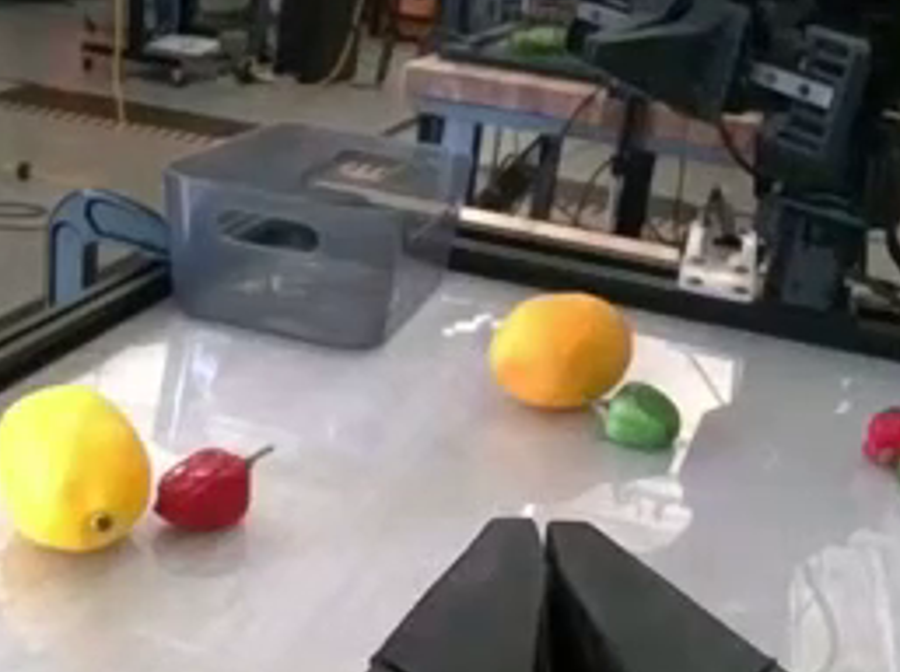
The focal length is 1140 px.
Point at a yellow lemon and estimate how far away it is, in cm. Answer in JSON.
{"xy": [71, 453], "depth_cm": 38.3}
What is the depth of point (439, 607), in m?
0.084
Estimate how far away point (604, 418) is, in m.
0.552
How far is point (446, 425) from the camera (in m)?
0.540
